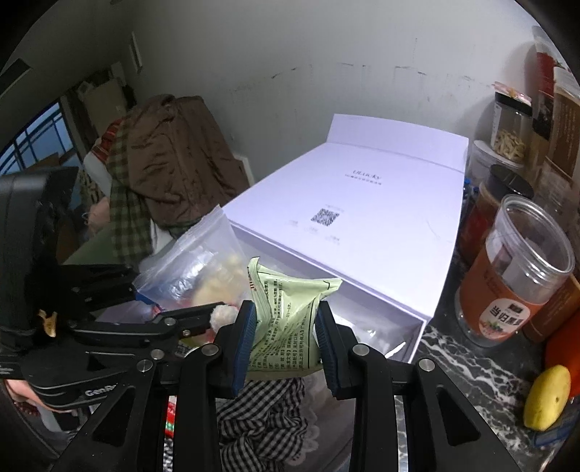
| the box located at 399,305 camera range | 125 mm |
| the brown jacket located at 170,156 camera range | 572 mm |
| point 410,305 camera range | 121 mm |
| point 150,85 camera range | 1074 mm |
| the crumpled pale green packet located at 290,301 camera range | 115 mm |
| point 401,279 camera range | 135 mm |
